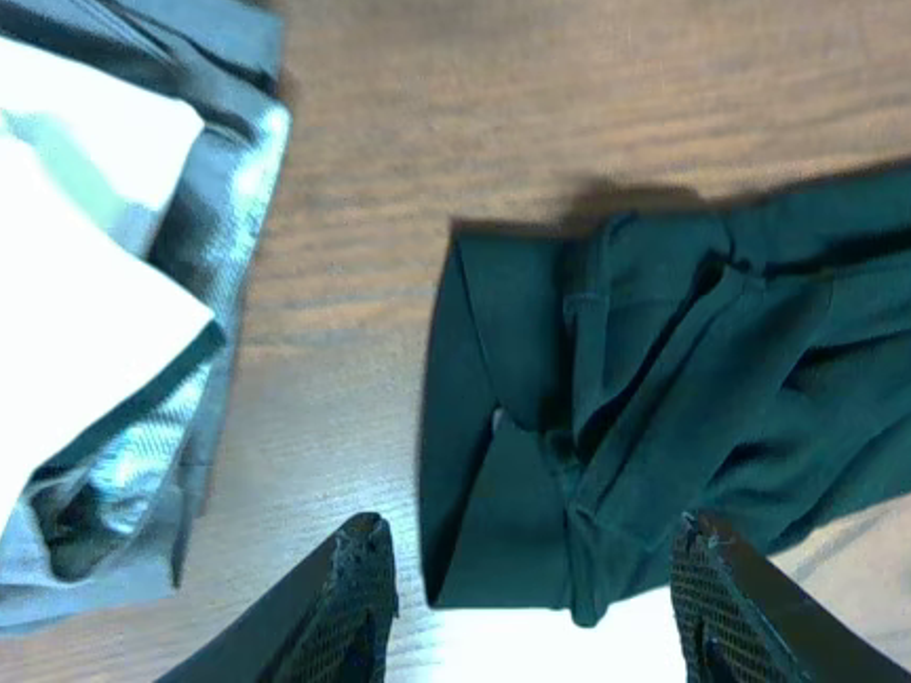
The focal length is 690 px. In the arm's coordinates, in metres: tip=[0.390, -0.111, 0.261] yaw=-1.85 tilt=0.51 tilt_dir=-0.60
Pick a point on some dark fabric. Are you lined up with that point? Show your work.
Dark fabric: pixel (766, 363)
Spot straight below the gripper: (442, 378)
Error right in the image ≈ 0.158 m
Error up in the image ≈ 0.010 m
Image right, in the arm's axes = (cos(yaw), sin(yaw)) = (cos(-1.85), sin(-1.85)) = (-0.276, -0.961)
Image up, in the arm's axes = (-sin(yaw), cos(yaw)) = (0.961, -0.276)
Move = error right * image right + error up * image up = 0.158 * (-0.276, -0.961) + 0.010 * (0.961, -0.276) = (-0.034, -0.155) m
Goal = tip + move = (0.390, -0.111) + (-0.034, -0.155) = (0.356, -0.266) m
Length of the move = sqrt((-0.034)^2 + (-0.155)^2) = 0.159 m
Lined up (within 0.02 m)? 0.159 >= 0.02, so no
